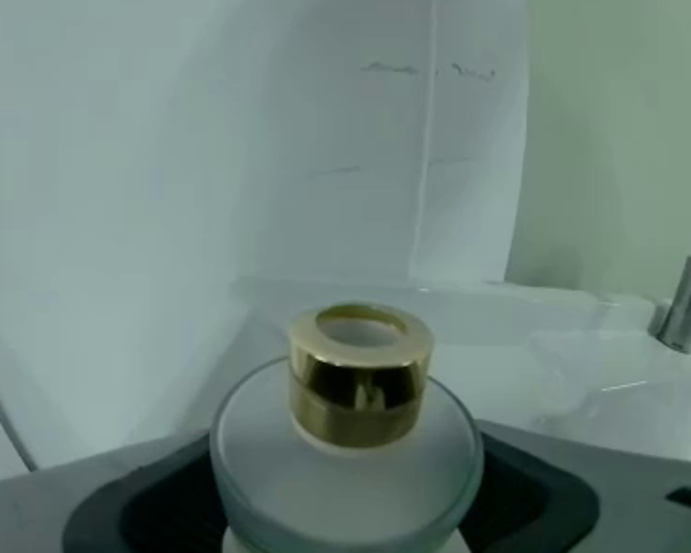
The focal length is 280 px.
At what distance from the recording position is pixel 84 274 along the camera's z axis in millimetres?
285

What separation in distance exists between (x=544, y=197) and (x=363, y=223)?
12.48 inches

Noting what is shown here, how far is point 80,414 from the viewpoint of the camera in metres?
0.33

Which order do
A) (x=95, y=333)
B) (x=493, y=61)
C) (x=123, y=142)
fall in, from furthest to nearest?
1. (x=95, y=333)
2. (x=123, y=142)
3. (x=493, y=61)

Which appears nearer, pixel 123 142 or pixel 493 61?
pixel 493 61

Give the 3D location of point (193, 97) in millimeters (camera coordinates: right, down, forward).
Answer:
(-145, -176, 232)

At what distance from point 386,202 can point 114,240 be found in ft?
1.00

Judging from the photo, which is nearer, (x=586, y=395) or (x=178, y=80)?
(x=586, y=395)

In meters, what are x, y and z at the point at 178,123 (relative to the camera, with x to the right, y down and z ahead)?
(-0.163, -0.153, 0.239)

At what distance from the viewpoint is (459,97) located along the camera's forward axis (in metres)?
0.22

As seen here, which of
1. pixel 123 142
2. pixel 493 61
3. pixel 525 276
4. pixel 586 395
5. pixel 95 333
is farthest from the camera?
pixel 525 276

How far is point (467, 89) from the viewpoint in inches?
8.70

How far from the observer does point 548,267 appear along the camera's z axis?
40.2cm

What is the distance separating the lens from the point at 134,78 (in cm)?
22.6

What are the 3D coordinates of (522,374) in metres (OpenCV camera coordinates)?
(0.148, 0.081, 0.210)

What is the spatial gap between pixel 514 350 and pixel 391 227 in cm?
16.0

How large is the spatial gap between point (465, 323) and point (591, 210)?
35.4 centimetres

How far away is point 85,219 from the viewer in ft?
0.88

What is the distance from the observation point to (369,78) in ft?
0.73

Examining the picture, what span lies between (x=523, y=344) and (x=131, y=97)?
470 millimetres

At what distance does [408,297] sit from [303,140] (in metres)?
0.17

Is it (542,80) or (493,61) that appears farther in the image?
(542,80)

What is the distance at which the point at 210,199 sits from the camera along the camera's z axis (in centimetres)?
25.7
